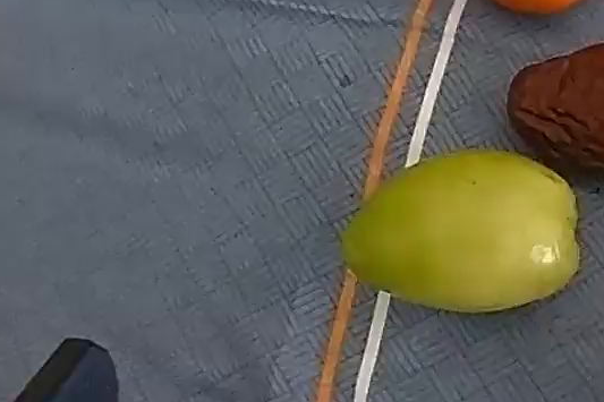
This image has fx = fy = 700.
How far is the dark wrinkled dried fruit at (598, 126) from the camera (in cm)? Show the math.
True span ≈ 3.1 cm
Endpoints: (598, 43), (598, 173)
Apparent span = 173 - 43 = 130 px
Depth = focal length · true span / apparent span = 700 · 3.1 / 130 = 16.7 cm
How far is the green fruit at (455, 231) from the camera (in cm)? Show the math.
True span ≈ 5.2 cm
Endpoints: (343, 231), (573, 231)
Apparent span = 573 - 343 = 230 px
Depth = focal length · true span / apparent span = 700 · 5.2 / 230 = 15.8 cm
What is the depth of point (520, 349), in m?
0.164
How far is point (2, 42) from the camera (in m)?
0.219
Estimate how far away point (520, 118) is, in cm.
17.0
